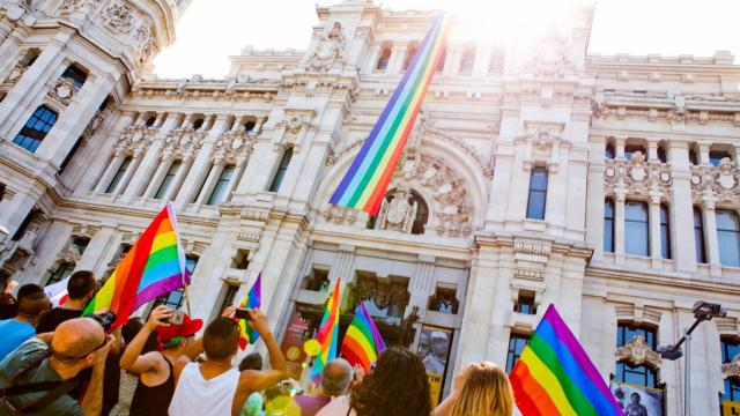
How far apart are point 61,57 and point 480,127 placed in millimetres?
22458

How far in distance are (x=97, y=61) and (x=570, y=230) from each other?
85.6ft

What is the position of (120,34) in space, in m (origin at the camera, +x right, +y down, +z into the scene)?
(-14.69, -10.26, 28.16)

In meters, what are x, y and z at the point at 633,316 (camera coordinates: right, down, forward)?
(8.71, 3.58, 15.81)

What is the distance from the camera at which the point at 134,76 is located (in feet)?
95.7

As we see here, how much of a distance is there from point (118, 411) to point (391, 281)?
13.3 metres

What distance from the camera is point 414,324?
16531mm

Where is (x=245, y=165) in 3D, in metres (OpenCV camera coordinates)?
(-6.28, -2.13, 24.14)

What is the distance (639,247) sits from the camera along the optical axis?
17.6 metres

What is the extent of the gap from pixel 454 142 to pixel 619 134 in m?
6.66

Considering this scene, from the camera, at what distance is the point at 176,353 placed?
17.7ft

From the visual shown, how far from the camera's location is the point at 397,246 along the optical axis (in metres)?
18.5

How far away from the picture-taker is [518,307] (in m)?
15.9

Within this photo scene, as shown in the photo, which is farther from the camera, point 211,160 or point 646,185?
point 211,160

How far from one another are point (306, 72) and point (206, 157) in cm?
685

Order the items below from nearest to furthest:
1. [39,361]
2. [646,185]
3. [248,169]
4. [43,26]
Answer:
[39,361] < [646,185] < [248,169] < [43,26]

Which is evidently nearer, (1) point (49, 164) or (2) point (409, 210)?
(2) point (409, 210)

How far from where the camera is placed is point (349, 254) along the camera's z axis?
1884 cm

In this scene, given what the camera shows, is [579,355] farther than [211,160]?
No

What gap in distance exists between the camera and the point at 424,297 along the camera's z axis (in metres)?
17.2

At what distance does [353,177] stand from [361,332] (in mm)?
4116

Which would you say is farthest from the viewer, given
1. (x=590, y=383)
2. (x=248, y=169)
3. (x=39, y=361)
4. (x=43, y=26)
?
(x=43, y=26)

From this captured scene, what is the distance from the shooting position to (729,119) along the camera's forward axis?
18.7m
